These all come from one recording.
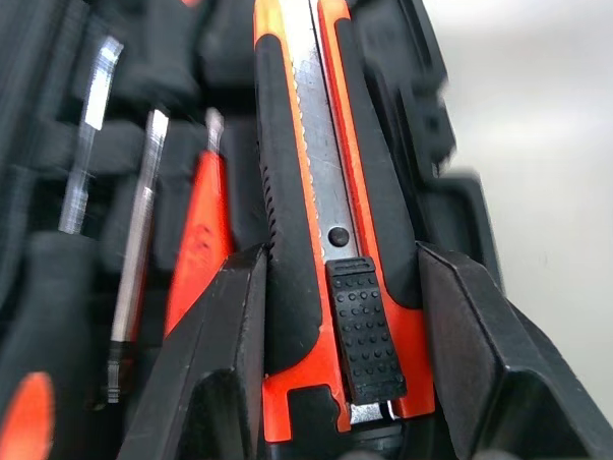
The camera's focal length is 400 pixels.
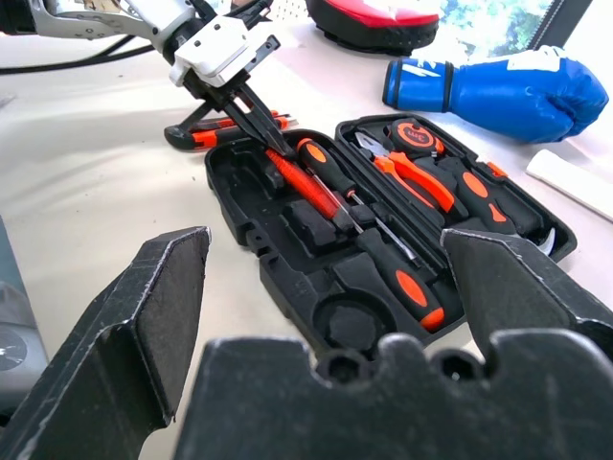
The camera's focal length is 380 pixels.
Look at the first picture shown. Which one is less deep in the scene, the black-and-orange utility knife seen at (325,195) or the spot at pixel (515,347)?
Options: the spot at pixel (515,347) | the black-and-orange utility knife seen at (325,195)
the spot at pixel (515,347)
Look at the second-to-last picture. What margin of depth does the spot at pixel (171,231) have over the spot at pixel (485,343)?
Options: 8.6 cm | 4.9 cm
4.9 cm
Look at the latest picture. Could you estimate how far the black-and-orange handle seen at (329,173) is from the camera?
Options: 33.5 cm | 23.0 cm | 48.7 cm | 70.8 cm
33.5 cm
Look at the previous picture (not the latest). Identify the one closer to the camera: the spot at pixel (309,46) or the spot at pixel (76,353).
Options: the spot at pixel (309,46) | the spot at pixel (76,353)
the spot at pixel (76,353)
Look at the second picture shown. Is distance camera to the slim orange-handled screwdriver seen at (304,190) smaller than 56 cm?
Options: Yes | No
Yes
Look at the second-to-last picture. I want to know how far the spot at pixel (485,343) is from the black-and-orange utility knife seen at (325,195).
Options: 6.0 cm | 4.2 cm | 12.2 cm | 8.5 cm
6.0 cm
